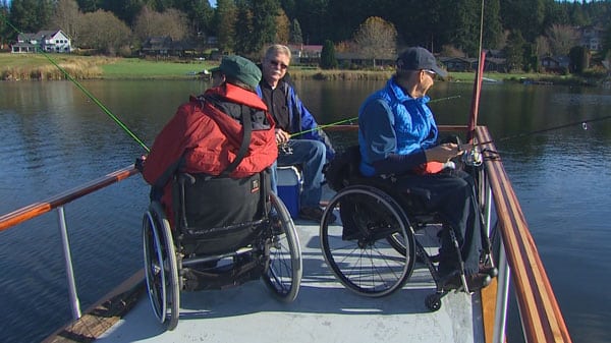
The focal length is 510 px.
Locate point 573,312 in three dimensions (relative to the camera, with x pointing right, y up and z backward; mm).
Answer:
(3450, -1820, -6602)

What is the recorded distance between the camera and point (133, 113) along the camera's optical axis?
24922 mm

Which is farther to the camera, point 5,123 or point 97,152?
point 5,123

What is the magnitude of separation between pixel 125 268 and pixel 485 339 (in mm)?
5550

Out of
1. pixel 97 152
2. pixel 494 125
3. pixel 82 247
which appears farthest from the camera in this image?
pixel 494 125

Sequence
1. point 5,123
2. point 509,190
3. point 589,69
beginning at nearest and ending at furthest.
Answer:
point 509,190
point 5,123
point 589,69

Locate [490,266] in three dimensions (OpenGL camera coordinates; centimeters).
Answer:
(107, -55, -297)

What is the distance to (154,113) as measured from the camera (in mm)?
24984

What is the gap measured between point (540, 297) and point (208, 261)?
5.79ft

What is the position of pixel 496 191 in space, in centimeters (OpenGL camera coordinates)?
(91, -10, -244)

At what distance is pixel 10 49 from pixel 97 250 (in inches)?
2866

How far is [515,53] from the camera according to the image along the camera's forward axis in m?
77.6

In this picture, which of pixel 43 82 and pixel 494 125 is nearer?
pixel 494 125

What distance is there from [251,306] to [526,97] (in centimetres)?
4229

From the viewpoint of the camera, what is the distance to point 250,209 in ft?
8.78

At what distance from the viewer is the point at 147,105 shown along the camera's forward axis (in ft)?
93.2

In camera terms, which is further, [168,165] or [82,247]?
[82,247]

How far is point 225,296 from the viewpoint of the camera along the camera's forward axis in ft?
10.2

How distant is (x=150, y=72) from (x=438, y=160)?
55938 mm

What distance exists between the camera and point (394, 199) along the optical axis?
292 cm

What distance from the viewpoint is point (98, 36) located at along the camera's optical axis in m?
74.1

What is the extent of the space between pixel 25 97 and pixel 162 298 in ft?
105

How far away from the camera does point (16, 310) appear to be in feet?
19.0
